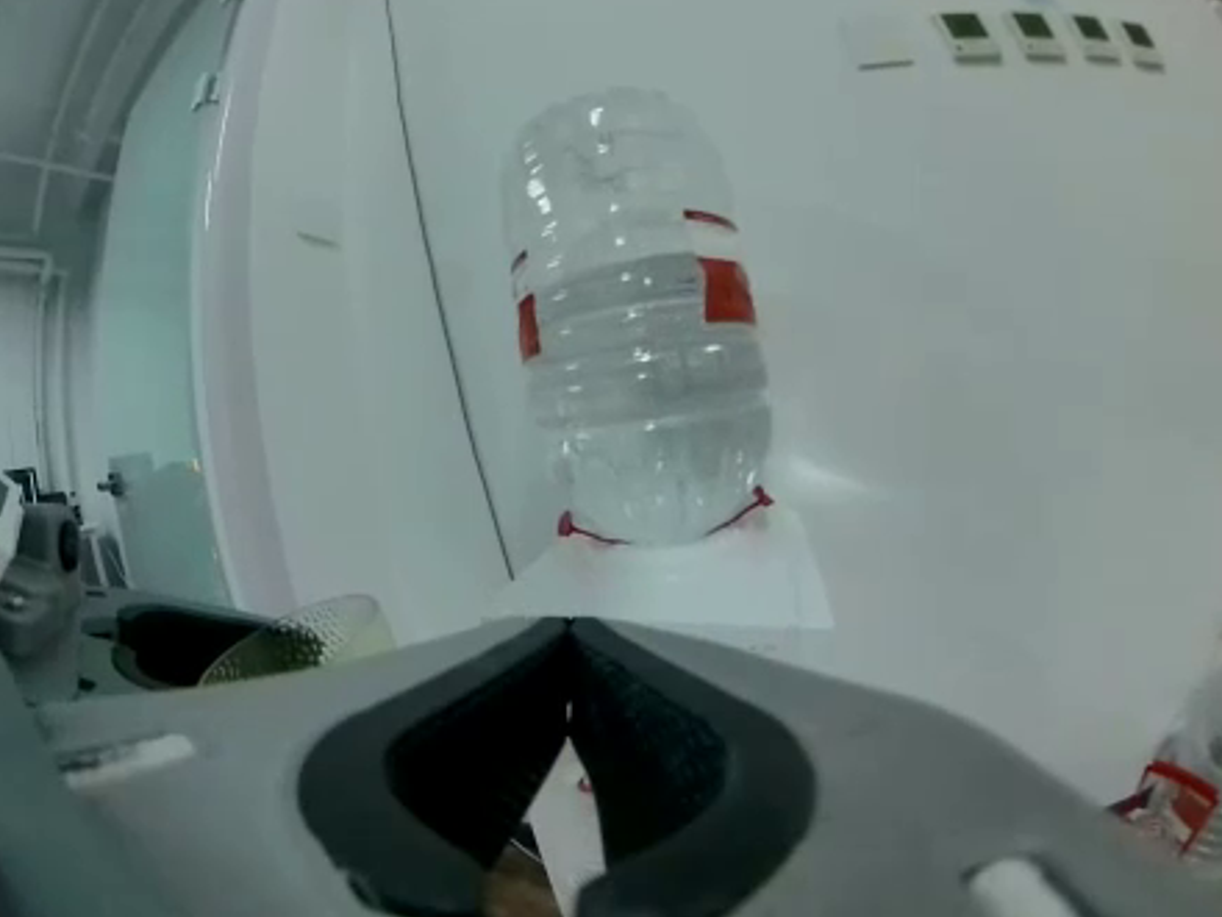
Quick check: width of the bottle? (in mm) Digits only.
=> 221
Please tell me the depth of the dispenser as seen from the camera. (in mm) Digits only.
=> 343
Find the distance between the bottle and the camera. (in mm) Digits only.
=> 339
